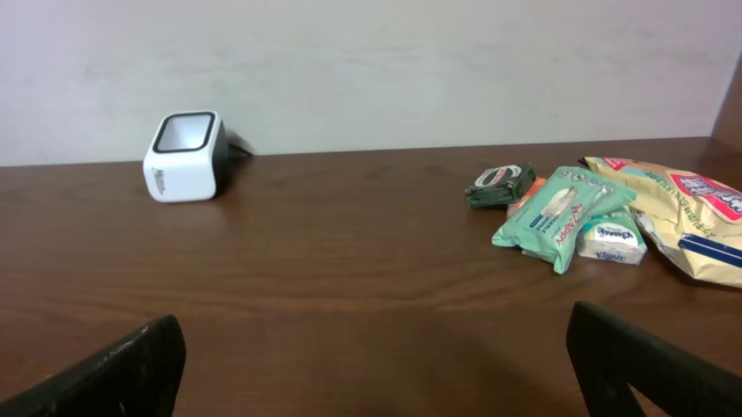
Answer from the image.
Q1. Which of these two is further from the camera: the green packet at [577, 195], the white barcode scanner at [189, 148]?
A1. The white barcode scanner

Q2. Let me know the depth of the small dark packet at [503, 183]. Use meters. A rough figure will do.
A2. 0.42 m

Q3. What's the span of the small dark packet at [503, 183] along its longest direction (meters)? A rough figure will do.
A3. 0.08 m

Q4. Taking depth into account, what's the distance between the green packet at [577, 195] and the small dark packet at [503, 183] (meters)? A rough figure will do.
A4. 0.08 m

